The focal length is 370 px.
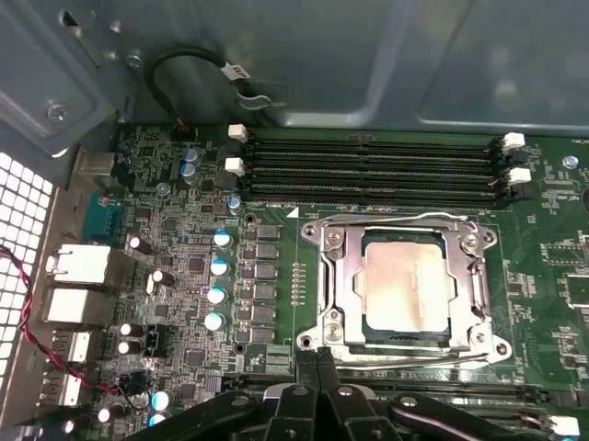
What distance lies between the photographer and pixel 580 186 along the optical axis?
200mm

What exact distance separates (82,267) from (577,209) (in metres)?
0.251

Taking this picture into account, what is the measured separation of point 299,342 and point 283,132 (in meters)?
0.116

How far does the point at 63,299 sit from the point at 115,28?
11.6 centimetres

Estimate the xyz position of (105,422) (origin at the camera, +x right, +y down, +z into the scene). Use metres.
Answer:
(-0.082, 0.087, 0.159)

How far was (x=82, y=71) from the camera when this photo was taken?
13.8 cm

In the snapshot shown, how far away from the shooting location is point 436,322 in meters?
0.171

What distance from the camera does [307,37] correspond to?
0.155 metres

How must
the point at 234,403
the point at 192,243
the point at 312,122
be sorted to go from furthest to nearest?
1. the point at 312,122
2. the point at 192,243
3. the point at 234,403

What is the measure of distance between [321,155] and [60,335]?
15.6cm

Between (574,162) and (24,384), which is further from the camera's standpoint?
(574,162)

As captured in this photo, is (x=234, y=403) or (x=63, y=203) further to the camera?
(x=63, y=203)

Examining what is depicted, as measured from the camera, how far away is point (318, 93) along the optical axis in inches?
7.54

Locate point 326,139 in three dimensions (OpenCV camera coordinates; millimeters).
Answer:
(19, -49, 210)

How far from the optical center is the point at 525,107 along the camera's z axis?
0.621ft

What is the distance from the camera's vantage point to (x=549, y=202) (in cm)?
19.8

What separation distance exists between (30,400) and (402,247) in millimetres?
178

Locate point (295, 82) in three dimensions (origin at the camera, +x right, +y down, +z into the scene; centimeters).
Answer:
(0.2, -7.2, 18.3)

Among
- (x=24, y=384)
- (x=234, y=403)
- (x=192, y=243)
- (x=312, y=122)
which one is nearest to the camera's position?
(x=234, y=403)

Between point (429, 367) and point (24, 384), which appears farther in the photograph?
point (429, 367)

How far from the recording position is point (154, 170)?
206mm

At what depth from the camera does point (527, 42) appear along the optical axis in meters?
0.150

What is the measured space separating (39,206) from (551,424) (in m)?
0.234
